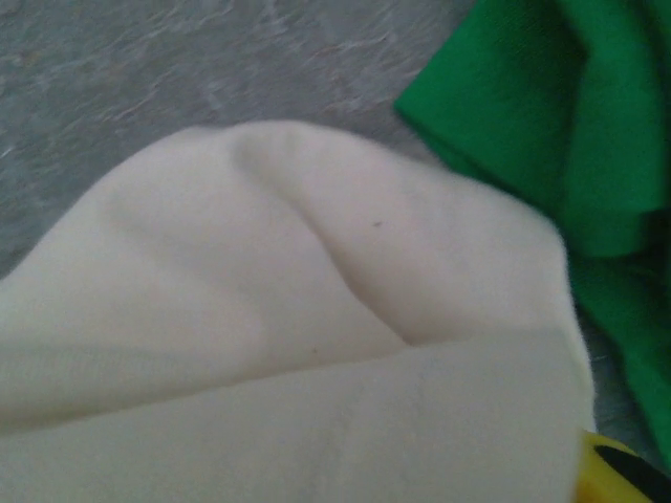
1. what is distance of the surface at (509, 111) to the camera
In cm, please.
8.7 cm.
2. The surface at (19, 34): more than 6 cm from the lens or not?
Yes.
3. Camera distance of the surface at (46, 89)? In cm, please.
10.2 cm.
